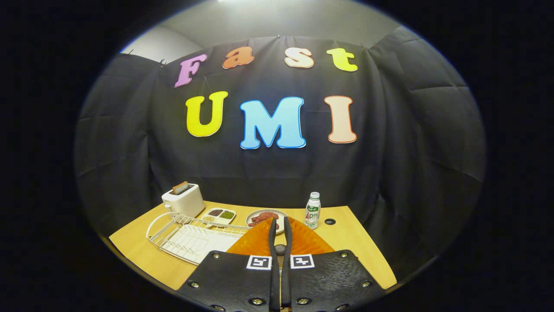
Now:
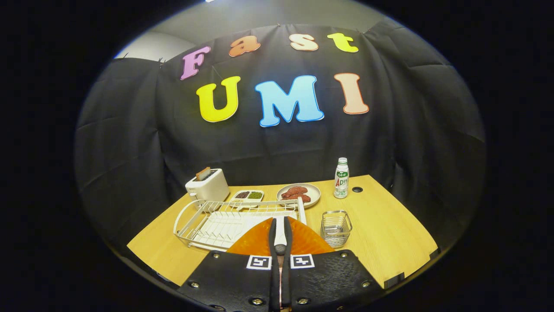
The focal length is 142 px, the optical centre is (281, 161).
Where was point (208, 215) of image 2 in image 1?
[179, 226]
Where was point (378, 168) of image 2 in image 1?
[359, 199]
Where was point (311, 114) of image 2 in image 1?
[293, 141]
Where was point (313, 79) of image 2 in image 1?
[300, 101]
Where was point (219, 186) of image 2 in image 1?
[193, 201]
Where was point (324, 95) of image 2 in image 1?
[310, 120]
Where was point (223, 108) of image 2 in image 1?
[207, 123]
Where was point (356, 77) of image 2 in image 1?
[349, 101]
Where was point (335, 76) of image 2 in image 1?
[325, 99]
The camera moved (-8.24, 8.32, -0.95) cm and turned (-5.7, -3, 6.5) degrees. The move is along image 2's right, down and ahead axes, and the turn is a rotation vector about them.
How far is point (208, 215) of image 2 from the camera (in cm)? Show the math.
In image 1: (179, 226)
Lens distortion: too large to triangulate
Estimated depth ≈ 53.1 cm
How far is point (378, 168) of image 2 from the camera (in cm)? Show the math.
In image 1: (359, 199)
Lens distortion: too large to triangulate
Estimated depth ≈ 76.5 cm
